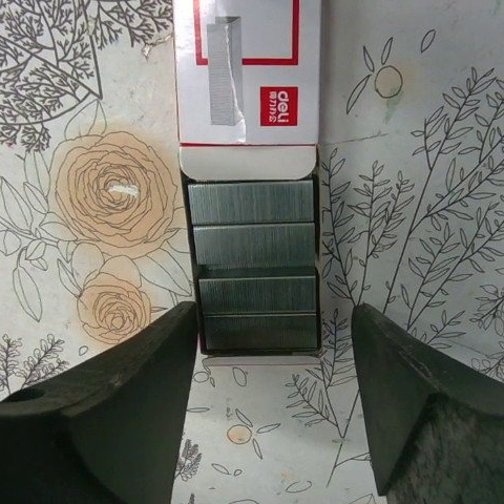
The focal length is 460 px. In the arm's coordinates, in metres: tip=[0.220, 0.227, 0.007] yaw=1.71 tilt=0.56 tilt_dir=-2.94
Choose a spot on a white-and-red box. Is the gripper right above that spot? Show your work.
White-and-red box: pixel (248, 41)
Spot straight below the gripper: (273, 312)
Offset right in the picture ≈ -0.005 m
Offset up in the picture ≈ 0.080 m
Picture right, in the arm's axes = (cos(yaw), sin(yaw)) = (cos(1.71), sin(1.71)) = (-0.139, 0.990)
Picture up, in the arm's axes = (-sin(yaw), cos(yaw)) = (-0.990, -0.139)
Move = offset right · picture right + offset up · picture up = -0.005 · (-0.139, 0.990) + 0.080 · (-0.990, -0.139) = (-0.079, -0.016) m
Goal = tip + move = (0.220, 0.227) + (-0.079, -0.016) = (0.141, 0.211) m
Length of the move = √((-0.079)² + (-0.016)²) = 0.081 m
Lined up (within 0.02 m)? 0.081 ≥ 0.02, so no
